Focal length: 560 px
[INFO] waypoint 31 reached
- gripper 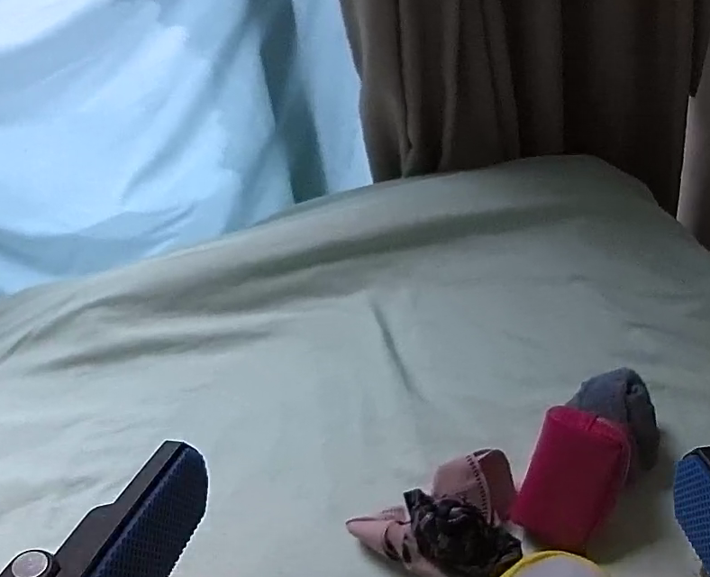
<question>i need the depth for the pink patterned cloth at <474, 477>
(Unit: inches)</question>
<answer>Roughly 14.9 inches from the viewpoint.</answer>
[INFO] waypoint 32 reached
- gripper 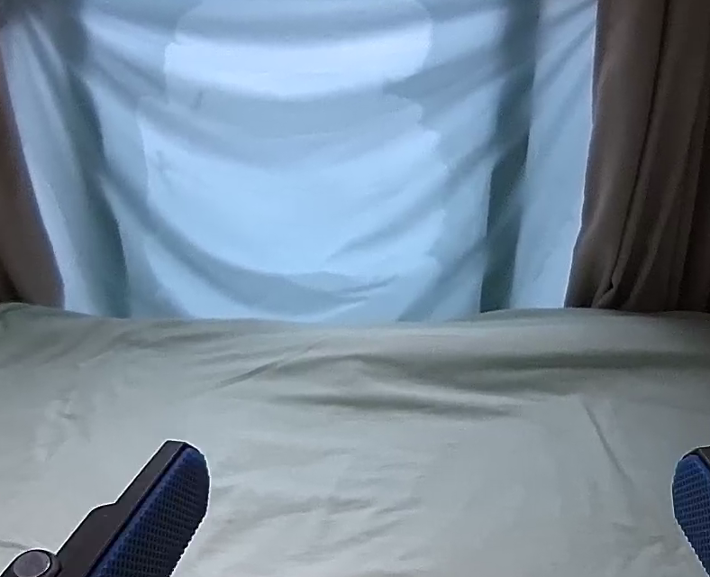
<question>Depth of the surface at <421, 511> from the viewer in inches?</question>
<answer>Close to 24.9 inches.</answer>
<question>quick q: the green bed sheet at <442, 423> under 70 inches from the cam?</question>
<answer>yep</answer>
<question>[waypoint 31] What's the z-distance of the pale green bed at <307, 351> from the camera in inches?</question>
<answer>The camera is 22.4 inches from the pale green bed at <307, 351>.</answer>
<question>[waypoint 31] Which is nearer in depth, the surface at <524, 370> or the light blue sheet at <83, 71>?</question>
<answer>Looks like the surface at <524, 370>.</answer>
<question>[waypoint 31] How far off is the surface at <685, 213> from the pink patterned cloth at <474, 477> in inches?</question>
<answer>Somewhere around 26.9 inches.</answer>
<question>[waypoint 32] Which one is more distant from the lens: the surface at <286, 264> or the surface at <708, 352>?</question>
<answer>Looks like the surface at <286, 264>.</answer>
